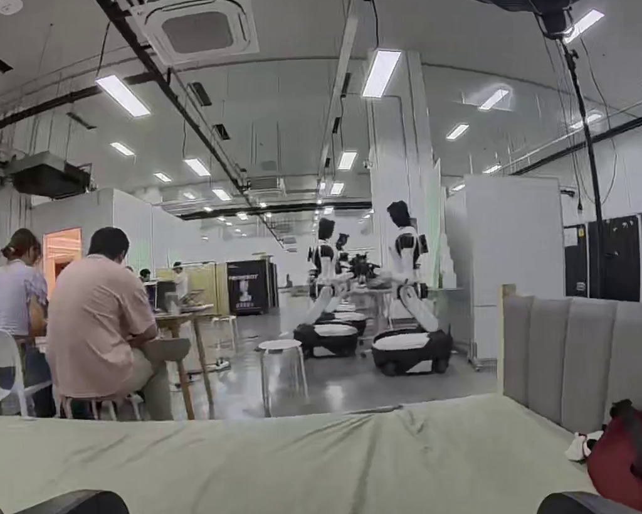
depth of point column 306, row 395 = 2.5 m
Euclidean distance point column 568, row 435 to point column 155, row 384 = 1.8 m
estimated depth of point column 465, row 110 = 6.1 m
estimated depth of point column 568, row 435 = 0.7 m
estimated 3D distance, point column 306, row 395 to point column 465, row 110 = 6.0 m
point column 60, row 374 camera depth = 1.2 m
